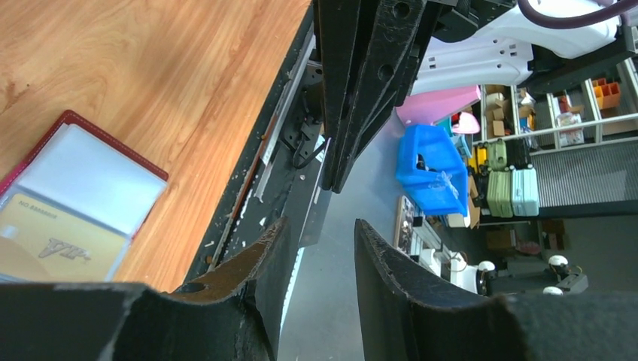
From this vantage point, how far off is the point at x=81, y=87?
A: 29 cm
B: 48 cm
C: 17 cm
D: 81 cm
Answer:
A
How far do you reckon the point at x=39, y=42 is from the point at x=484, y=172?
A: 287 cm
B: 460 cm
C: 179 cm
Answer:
B
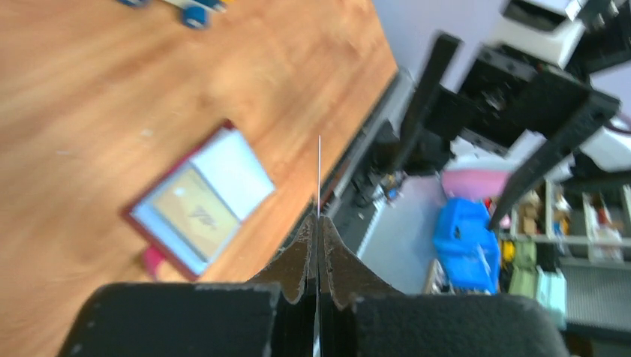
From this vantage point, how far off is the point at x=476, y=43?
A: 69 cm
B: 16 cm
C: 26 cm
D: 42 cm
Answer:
A
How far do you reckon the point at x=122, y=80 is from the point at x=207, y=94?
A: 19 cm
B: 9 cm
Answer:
B
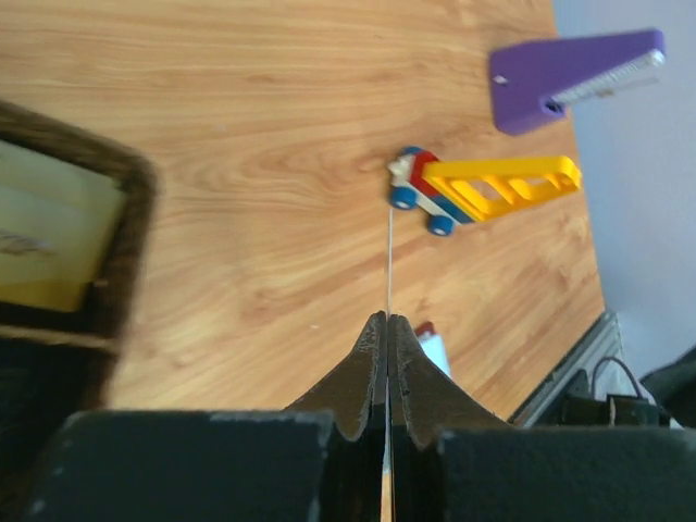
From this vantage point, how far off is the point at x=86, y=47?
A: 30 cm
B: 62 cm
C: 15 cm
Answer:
A
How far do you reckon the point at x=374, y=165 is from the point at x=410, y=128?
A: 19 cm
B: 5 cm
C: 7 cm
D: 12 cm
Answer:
C
